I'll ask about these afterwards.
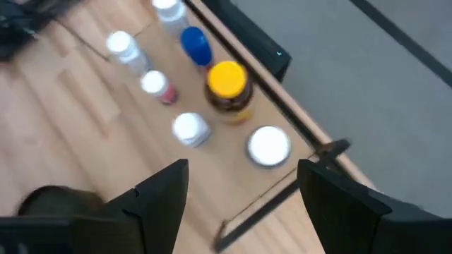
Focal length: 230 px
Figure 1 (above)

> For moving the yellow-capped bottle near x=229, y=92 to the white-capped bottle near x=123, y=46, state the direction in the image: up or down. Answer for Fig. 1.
Up.
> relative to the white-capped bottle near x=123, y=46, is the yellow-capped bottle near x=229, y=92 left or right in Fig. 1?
Right.
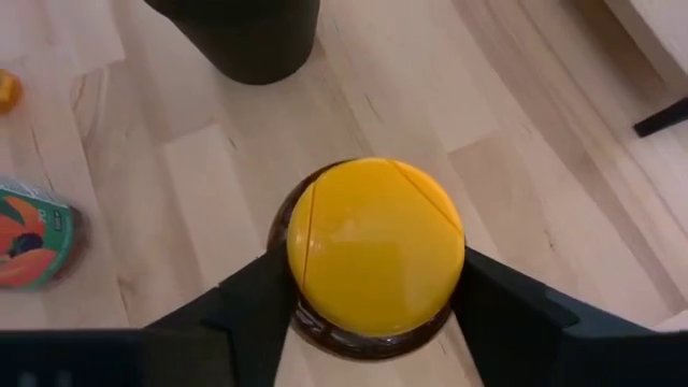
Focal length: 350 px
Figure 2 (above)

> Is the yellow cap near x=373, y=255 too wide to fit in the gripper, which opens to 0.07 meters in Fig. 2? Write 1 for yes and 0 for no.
0
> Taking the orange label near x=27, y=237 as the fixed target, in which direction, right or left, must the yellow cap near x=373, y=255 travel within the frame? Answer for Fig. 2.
Left.
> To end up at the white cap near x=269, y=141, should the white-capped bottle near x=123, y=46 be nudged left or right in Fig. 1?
Right.
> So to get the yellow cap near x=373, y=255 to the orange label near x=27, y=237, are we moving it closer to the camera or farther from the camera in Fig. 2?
Farther.
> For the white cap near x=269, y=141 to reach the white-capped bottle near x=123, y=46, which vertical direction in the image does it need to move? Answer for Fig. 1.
Up.
